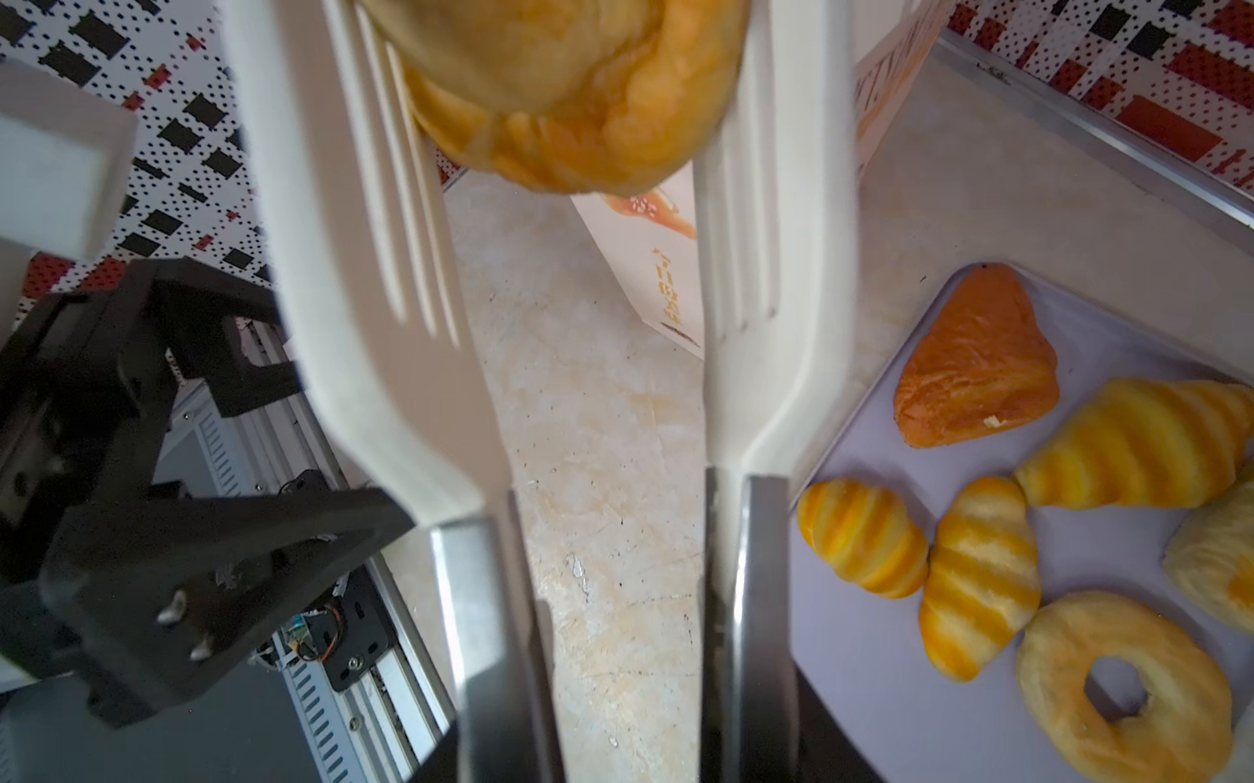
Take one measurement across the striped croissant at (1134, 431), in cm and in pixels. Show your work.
Actual span ≈ 7.8 cm
Edges: (1134, 378), (1134, 505)
Span in pixels = 505 − 378 = 127 px
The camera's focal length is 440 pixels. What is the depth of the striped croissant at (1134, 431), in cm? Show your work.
Depth = focal length × actual span ÷ span in pixels = 440 × 7.8 ÷ 127 = 27.0 cm
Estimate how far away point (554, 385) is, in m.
0.434
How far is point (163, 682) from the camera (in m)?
0.117
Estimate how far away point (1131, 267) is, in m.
0.341
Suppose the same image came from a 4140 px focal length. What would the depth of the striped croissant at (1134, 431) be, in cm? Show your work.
Depth = focal length × actual span ÷ span in pixels = 4140 × 7.8 ÷ 127 = 254.3 cm
